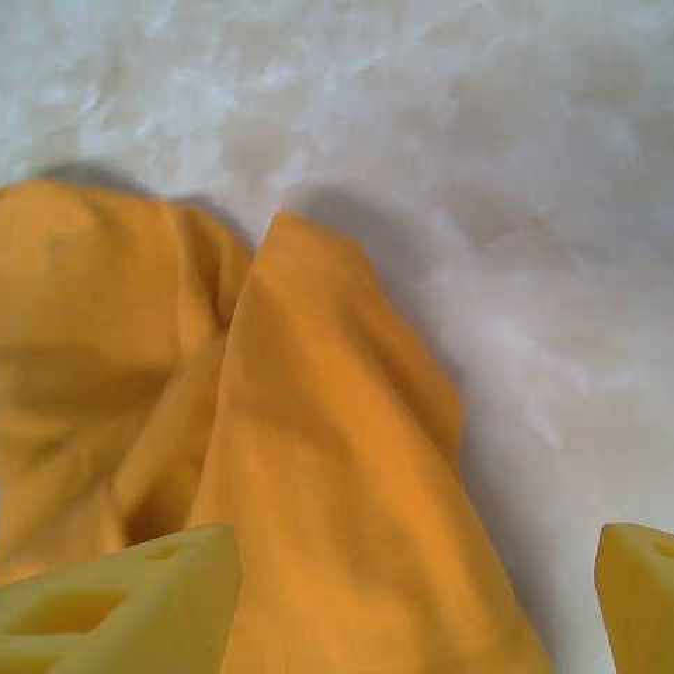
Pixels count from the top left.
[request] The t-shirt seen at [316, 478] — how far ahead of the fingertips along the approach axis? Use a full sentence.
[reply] Projected onto the approach axis, the distance from the fingertips to the t-shirt seen at [316, 478] comes to 8.0 centimeters.
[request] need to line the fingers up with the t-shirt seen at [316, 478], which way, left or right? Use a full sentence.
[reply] Aligning the TCP with the t-shirt seen at [316, 478] requires a shift to the left.
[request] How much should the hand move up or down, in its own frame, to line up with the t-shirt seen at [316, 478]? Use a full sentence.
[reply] The TCP, moving up or down in the gripper frame to center on the t-shirt seen at [316, 478], needs to go 5.0 centimeters down.
